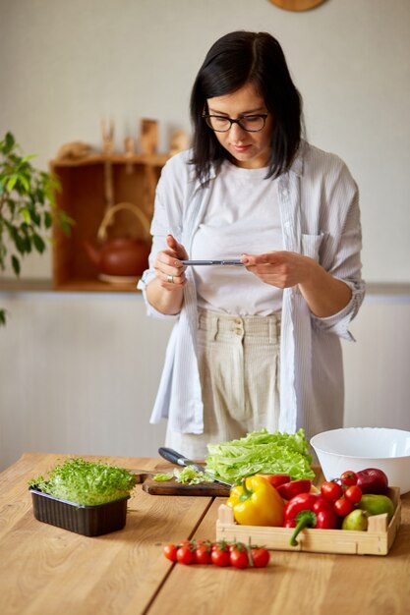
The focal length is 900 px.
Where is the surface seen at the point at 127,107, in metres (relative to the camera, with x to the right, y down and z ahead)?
(-0.37, -0.94, 4.25)

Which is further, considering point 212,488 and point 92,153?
point 92,153

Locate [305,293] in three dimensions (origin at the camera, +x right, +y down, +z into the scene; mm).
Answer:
(270, -38, 2432)

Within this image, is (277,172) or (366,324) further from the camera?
(366,324)

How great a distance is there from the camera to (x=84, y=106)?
14.1 ft

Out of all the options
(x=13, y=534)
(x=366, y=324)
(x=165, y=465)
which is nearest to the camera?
(x=13, y=534)

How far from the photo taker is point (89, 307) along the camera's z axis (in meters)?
4.03

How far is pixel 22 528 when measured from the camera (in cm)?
188

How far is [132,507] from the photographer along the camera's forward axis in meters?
2.01

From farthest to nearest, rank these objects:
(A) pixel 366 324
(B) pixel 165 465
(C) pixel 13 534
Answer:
1. (A) pixel 366 324
2. (B) pixel 165 465
3. (C) pixel 13 534

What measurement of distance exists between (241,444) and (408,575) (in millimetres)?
616

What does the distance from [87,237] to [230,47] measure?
2222 mm

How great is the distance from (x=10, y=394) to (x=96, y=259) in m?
0.74

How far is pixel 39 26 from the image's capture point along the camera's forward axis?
429 centimetres

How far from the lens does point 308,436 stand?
258 centimetres

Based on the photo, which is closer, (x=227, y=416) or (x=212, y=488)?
(x=212, y=488)

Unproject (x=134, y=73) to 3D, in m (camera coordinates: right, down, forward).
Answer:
(-0.33, -1.10, 4.23)

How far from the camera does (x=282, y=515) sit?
179cm

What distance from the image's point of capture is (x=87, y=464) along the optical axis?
1.92m

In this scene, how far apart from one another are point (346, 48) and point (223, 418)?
2.16 m

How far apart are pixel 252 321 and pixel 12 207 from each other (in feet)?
5.30

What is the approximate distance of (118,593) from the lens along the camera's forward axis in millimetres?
1571

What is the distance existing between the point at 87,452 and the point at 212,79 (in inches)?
87.3
